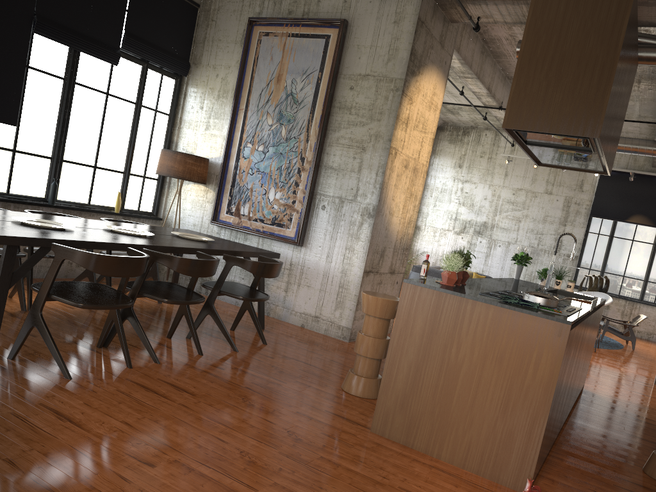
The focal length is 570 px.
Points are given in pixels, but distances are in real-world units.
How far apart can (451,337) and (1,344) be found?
372 cm

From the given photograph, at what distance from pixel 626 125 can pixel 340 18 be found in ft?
31.8

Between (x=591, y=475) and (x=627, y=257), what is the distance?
13.2 metres

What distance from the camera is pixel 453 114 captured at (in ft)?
55.9

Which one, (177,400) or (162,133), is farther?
(162,133)

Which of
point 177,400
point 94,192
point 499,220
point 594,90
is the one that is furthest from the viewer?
point 499,220

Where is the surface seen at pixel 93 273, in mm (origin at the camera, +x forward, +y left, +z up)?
(6678, 2761, -112)

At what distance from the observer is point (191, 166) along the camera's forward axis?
324 inches

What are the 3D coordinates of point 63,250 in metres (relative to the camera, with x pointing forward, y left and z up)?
(4.31, 2.01, 0.11)

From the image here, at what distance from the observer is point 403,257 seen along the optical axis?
8.62 meters

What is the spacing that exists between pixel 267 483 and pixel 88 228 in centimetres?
352

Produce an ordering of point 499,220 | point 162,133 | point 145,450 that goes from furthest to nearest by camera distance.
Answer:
point 499,220, point 162,133, point 145,450

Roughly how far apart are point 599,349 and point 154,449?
10719mm

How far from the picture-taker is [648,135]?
14.7 meters

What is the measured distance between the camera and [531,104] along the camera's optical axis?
406cm

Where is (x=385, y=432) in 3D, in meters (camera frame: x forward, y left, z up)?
(4.48, -0.46, -1.33)

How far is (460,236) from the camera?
1819cm

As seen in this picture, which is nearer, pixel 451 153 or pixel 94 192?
pixel 94 192

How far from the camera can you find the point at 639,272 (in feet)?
52.0

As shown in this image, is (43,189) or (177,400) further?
(43,189)

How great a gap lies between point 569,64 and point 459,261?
1.67 m

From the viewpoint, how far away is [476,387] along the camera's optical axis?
13.6ft

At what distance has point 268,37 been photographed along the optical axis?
27.1 ft
